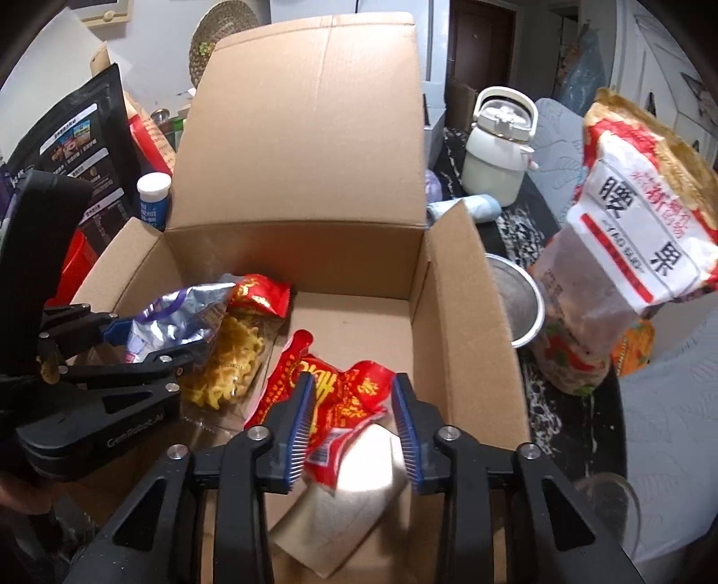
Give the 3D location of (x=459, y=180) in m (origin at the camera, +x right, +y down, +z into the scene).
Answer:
(0.186, -0.222, 0.426)

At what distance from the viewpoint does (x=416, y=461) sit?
68 mm

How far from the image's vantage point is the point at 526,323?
7.81 inches

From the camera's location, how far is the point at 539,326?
17.6 cm

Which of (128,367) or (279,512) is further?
(279,512)

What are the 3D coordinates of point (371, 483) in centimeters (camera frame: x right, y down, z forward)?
(1.0, 10.0, 13.4)

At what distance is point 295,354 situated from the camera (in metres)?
0.19

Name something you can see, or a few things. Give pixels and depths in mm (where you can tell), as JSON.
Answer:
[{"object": "red packet", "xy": [332, 395], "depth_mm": 175}, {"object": "big white-and-red snack bag", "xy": [628, 234]}]

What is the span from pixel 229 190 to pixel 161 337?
0.427 ft

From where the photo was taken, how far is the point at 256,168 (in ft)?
0.64

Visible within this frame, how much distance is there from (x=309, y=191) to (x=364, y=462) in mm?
189

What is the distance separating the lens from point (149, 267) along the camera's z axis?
194 mm

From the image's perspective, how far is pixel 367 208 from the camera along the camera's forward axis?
195mm

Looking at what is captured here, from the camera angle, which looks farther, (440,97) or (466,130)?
(466,130)

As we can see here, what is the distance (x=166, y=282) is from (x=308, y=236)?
0.15 metres

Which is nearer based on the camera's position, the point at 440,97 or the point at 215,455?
the point at 215,455

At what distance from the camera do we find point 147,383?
103 mm

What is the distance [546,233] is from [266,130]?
405 millimetres
